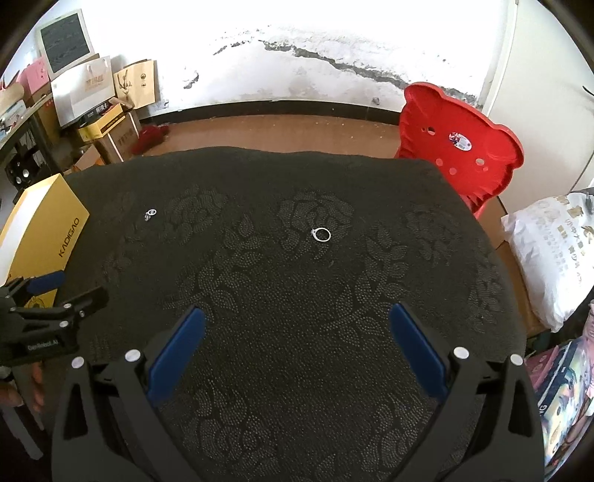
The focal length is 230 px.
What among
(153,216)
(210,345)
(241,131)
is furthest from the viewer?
(241,131)

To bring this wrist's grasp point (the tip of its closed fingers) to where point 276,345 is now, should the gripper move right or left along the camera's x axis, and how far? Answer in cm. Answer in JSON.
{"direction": "left", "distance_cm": 2.2}

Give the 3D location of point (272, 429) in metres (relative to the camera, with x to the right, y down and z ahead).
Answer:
(-0.022, 0.162, 0.147)

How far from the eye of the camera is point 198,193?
11.68 inches

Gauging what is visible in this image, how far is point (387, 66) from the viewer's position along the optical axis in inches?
38.68

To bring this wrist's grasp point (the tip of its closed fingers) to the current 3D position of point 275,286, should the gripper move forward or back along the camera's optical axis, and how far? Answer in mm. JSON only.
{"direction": "forward", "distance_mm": 95}

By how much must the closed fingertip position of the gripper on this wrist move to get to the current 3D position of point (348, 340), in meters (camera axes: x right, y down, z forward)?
(0.045, 0.054, 0.065)

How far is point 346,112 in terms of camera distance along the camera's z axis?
4.211ft

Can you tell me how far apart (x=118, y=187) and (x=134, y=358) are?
40.5 centimetres

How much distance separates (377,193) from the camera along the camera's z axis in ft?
0.982

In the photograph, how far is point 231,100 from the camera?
4.116 feet

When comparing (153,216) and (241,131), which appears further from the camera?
(241,131)

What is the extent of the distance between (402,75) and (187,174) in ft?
4.650

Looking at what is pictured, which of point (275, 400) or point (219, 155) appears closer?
point (275, 400)

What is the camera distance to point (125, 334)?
184mm

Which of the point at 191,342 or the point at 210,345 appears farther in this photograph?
the point at 210,345

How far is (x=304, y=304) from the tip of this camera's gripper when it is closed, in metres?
0.088

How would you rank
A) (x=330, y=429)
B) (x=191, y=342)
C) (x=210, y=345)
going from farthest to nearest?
(x=210, y=345), (x=330, y=429), (x=191, y=342)

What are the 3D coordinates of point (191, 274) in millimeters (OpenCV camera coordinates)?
(-118, 35, 229)

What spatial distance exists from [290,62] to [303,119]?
15.38 inches

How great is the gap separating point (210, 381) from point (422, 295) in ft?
0.757

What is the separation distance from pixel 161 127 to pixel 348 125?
126.1cm

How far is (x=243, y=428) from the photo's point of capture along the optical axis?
14.6 centimetres

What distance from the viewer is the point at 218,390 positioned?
0.540ft

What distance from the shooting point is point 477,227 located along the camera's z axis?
272mm

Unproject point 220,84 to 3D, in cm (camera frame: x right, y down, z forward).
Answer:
(-50.5, -103.0, 115.1)

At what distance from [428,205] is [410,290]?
144 millimetres
